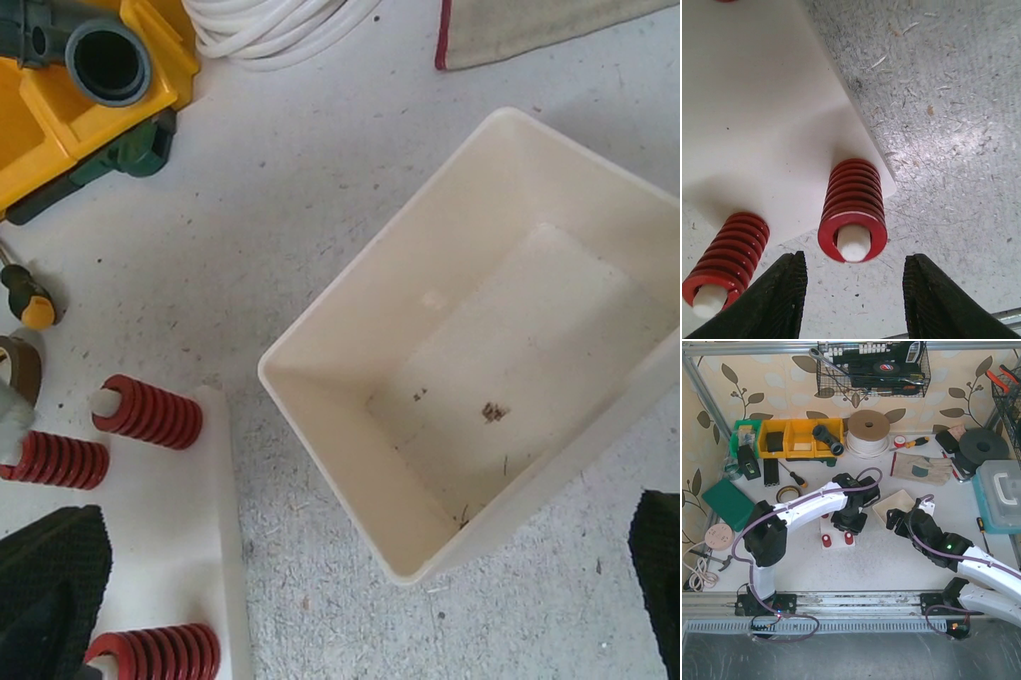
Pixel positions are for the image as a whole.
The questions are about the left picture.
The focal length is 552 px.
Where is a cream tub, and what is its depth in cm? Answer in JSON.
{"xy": [385, 312], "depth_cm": 24.4}
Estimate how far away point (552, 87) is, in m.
0.28
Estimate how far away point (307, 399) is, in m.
0.23
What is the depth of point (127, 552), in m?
0.30
